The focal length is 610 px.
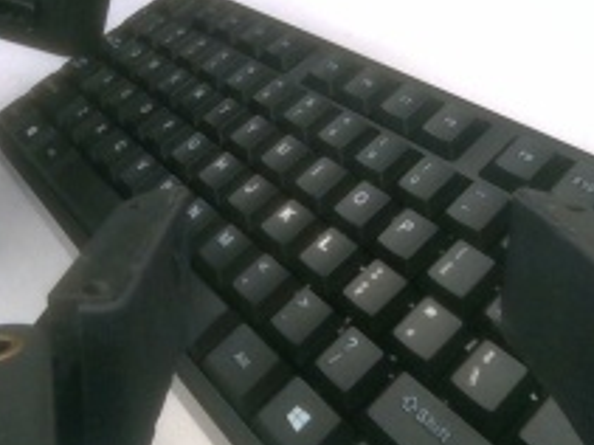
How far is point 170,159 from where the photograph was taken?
0.229 metres

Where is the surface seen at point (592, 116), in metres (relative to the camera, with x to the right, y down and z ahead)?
(0.103, -0.037, 0.212)

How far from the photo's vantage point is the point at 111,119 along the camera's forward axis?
0.857ft

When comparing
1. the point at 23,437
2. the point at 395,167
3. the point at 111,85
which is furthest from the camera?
the point at 111,85

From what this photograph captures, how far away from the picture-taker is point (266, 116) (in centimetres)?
23.1

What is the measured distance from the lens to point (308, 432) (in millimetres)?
150

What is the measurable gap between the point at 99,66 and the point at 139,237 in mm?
230

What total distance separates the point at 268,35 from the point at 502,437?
0.604 ft

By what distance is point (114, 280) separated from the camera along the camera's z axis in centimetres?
7.2

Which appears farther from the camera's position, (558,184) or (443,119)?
(443,119)

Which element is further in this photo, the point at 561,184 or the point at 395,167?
the point at 395,167

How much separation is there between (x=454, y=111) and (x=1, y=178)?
0.686 feet

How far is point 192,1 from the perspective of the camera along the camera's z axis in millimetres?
305

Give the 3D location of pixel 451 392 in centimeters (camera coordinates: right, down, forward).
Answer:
(3.7, 4.0, 14.8)

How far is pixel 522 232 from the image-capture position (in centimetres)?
9.5

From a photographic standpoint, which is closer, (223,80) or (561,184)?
(561,184)

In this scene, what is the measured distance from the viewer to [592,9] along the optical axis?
9.71 inches

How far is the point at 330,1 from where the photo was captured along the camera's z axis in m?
0.304

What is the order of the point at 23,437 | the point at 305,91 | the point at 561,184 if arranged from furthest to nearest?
the point at 305,91 > the point at 561,184 > the point at 23,437

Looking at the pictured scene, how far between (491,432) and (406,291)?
41 mm

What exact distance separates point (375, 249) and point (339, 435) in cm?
5.4

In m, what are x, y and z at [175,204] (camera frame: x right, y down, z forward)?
(-0.018, -0.003, 0.092)

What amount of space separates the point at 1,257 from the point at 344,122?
0.152m
